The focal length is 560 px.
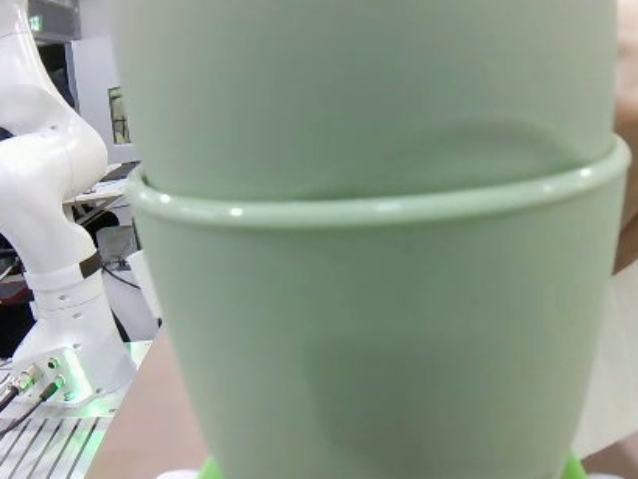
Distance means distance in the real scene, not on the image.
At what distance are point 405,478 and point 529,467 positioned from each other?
2.1 centimetres

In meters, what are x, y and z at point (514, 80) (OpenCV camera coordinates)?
(0.021, -0.017, 0.056)

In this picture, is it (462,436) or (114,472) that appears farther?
(114,472)

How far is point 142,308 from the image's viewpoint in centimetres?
251.7

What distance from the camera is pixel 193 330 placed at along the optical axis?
0.07 m

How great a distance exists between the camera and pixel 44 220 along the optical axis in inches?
27.57

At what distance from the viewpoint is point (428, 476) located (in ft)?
0.24

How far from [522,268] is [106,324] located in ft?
2.73

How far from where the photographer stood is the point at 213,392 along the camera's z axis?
0.256ft

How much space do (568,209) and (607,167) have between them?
0.01 meters

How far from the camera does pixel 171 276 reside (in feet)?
0.24

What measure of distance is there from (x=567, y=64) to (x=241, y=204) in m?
0.04

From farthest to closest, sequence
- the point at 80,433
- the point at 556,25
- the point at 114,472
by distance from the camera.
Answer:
1. the point at 80,433
2. the point at 114,472
3. the point at 556,25

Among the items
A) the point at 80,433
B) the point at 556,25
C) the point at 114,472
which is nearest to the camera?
the point at 556,25

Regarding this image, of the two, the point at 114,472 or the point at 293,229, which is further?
the point at 114,472

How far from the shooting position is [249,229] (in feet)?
0.20

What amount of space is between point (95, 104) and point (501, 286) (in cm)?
617.4

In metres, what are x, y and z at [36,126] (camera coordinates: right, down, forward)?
(-0.407, -0.162, 0.722)

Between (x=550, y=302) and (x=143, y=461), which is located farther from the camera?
(x=143, y=461)

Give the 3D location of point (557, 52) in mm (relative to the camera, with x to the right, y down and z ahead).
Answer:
(27, -21, 56)

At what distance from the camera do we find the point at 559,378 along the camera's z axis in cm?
7.3

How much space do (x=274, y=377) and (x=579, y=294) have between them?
0.04 meters

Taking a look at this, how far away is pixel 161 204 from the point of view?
6.9 cm
